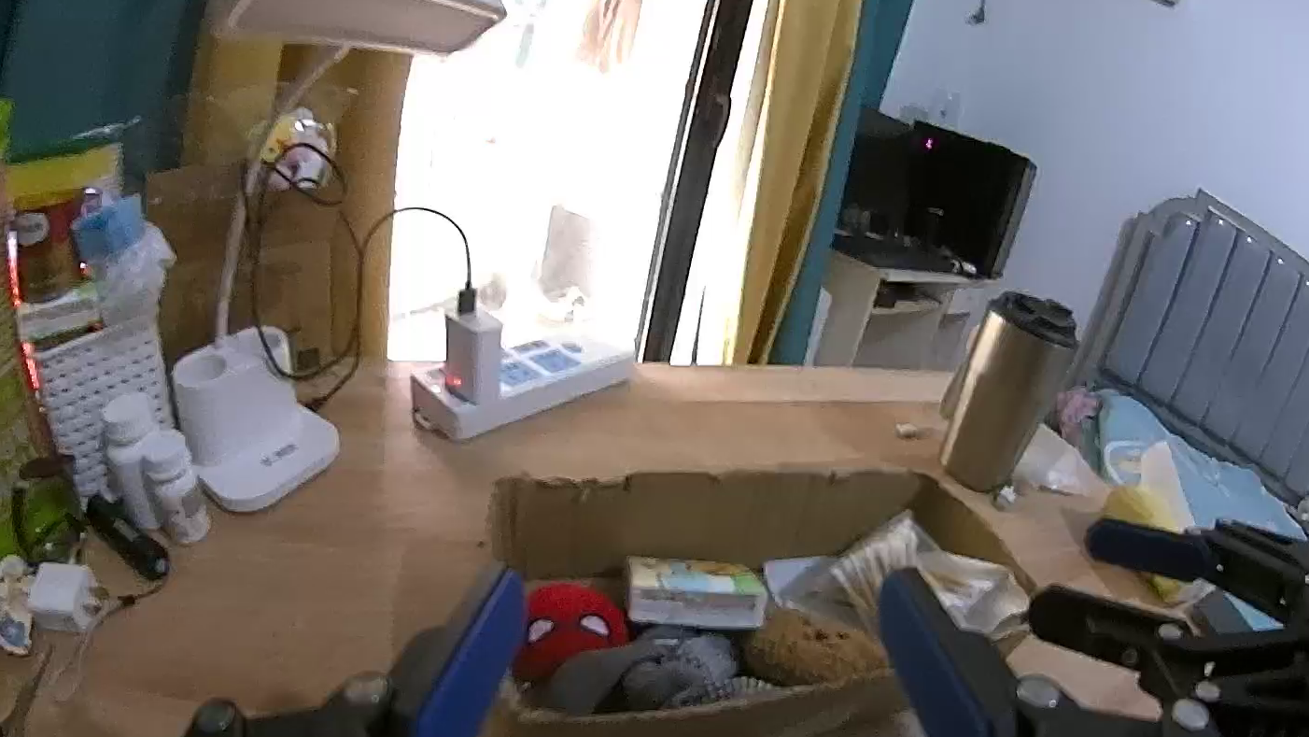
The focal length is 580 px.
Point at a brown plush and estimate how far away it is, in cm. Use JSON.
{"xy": [809, 647], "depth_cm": 24.5}
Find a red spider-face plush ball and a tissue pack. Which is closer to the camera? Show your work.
Red spider-face plush ball: at (573, 635), depth ~ 22.7 cm
Tissue pack: at (695, 591), depth ~ 25.6 cm
Comparison: 22.7 < 25.6
Answer: red spider-face plush ball
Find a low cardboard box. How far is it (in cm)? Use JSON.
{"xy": [700, 501], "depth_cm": 29.1}
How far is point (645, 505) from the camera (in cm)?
28.1
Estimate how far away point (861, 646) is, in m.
0.25
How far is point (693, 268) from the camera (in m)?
1.39
